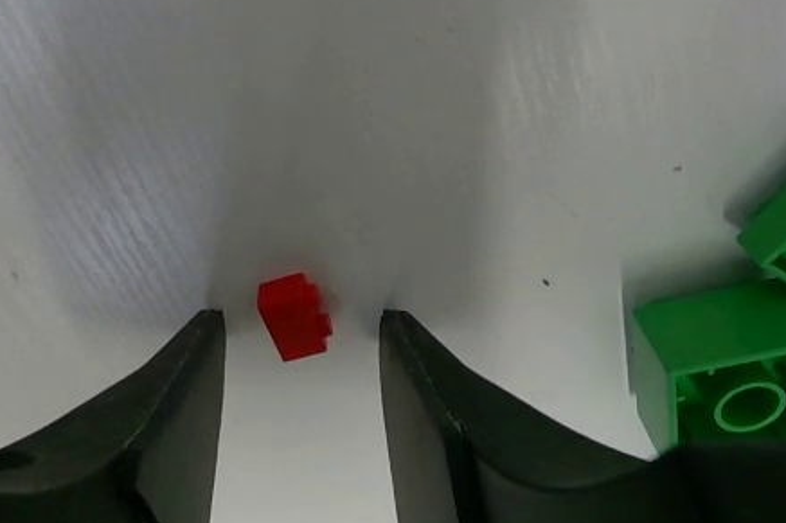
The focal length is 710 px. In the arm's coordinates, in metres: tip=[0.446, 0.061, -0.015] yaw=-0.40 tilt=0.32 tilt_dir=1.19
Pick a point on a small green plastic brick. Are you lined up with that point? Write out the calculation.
Small green plastic brick: at (745, 360)
Where the gripper would land: (300, 329)
Offset right in the picture ≈ 0.081 m
Offset up in the picture ≈ 0.009 m (as if seen from straight overhead; perspective puts the point's pixel below the landing spot)
Picture right, in the arm's axes = (cos(yaw), sin(yaw)) = (cos(-0.40), sin(-0.40)) = (0.921, -0.389)
Picture up, in the arm's axes = (-sin(yaw), cos(yaw)) = (0.389, 0.921)
Move = offset right × picture right + offset up × picture up = 0.081 × (0.921, -0.389) + 0.009 × (0.389, 0.921) = (0.078, -0.023) m
Goal = tip + move = (0.446, 0.061) + (0.078, -0.023) = (0.524, 0.038) m
Distance to move = √(0.078² + (-0.023)²) = 0.081 m
Lined up (within 0.02 m)? 0.081 ≥ 0.02, so no
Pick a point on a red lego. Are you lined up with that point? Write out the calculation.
Red lego: at (290, 306)
Where the gripper would land: (300, 329)
Offset right in the picture ≈ -0.003 m
Offset up in the picture ≈ 0.009 m
Picture right, in the arm's axes = (cos(yaw), sin(yaw)) = (cos(-0.40), sin(-0.40)) = (0.921, -0.389)
Picture up, in the arm's axes = (-sin(yaw), cos(yaw)) = (0.389, 0.921)
Move = offset right × picture right + offset up × picture up = -0.003 × (0.921, -0.389) + 0.009 × (0.389, 0.921) = (0.001, 0.009) m
Goal = tip + move = (0.446, 0.061) + (0.001, 0.009) = (0.447, 0.070) m
Distance to move = √(0.001² + 0.009²) = 0.009 m
Lined up (within 0.02 m)? 0.009 < 0.02, so yes
